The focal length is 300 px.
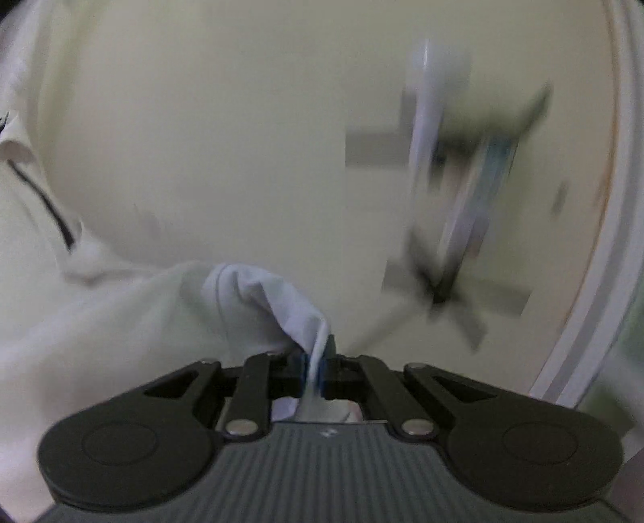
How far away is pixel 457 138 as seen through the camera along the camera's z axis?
32.1cm

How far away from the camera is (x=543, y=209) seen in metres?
0.35

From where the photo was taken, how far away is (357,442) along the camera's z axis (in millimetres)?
51

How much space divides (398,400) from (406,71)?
0.42 meters

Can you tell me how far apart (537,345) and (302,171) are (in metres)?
0.46

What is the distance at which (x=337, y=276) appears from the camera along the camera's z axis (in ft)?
1.42

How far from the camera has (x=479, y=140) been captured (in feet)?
1.02

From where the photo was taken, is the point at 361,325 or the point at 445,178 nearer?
the point at 445,178

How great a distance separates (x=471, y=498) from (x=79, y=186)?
0.78 meters

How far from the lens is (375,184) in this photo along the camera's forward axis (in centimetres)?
39.1

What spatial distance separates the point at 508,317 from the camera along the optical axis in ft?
1.31

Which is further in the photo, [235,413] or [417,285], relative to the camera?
[417,285]

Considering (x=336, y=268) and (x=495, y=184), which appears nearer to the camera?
(x=495, y=184)

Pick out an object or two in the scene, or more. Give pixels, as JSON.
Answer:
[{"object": "cloth", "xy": [256, 306]}]

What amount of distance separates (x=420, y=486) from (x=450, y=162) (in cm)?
37.0

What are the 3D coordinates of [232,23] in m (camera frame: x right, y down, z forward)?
(-0.167, -0.408, 0.358)

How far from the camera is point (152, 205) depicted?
0.46 meters

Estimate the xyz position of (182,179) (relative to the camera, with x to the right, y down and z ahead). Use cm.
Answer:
(-24.7, -14.6, 43.8)
